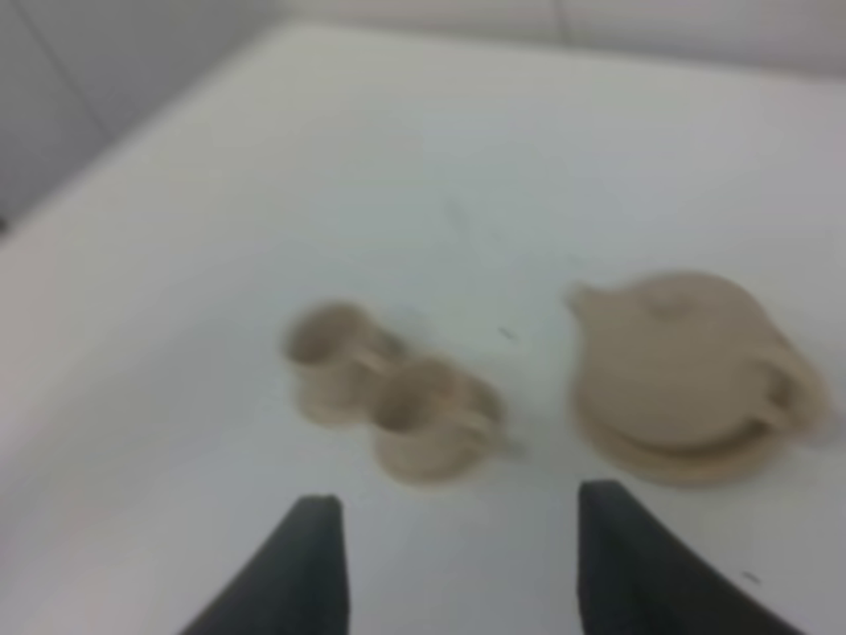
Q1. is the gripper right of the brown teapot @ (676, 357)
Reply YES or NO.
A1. NO.

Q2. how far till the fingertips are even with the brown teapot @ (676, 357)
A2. Roughly 21.0 centimeters.

